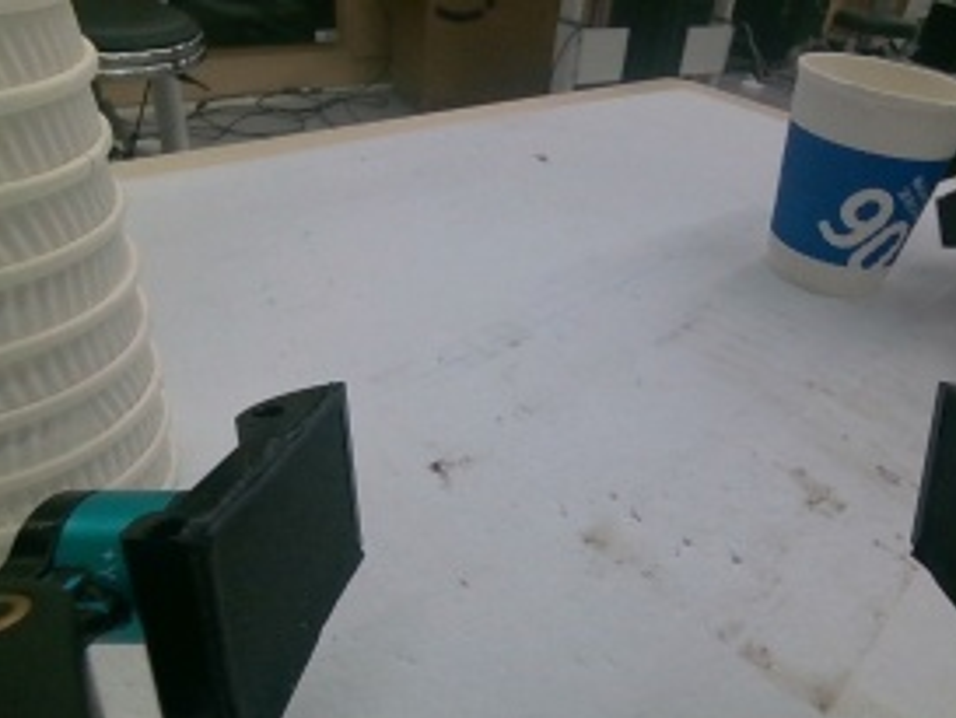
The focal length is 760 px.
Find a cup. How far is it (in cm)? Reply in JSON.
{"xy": [884, 113], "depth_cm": 30.0}
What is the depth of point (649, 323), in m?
0.311
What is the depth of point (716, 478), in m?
0.237
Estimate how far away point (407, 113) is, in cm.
253.4
